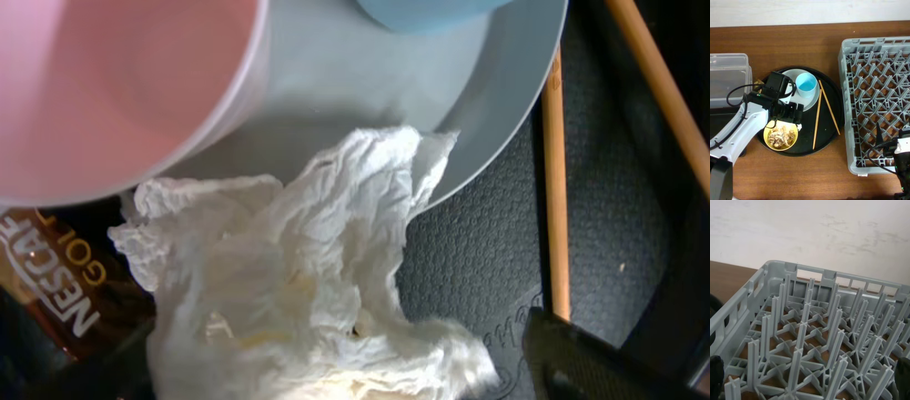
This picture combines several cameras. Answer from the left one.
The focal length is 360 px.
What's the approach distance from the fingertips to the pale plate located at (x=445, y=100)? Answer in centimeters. The pale plate located at (x=445, y=100) is 8.1 cm ahead.
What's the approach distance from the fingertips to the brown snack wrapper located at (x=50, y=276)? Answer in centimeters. The brown snack wrapper located at (x=50, y=276) is 1.2 cm ahead.
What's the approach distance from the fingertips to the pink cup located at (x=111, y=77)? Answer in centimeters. The pink cup located at (x=111, y=77) is 5.3 cm ahead.
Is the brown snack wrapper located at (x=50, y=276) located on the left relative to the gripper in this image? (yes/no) Yes.
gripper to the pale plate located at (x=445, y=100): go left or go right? I'd say right.
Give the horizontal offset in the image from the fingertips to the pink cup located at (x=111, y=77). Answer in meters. About 0.080 m to the left.
